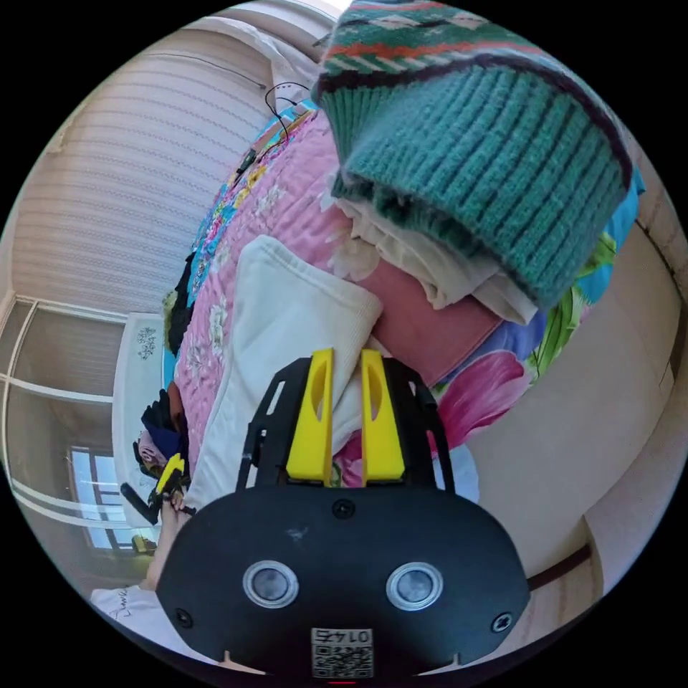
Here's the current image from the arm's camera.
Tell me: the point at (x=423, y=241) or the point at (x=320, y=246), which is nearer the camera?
Should be the point at (x=423, y=241).
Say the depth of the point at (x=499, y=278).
Its depth is about 9.6 centimetres.
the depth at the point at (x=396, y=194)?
I'd say 7.7 centimetres.
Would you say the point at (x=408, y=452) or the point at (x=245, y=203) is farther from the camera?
That's the point at (x=245, y=203).
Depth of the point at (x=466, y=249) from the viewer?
Close to 7.4 centimetres.
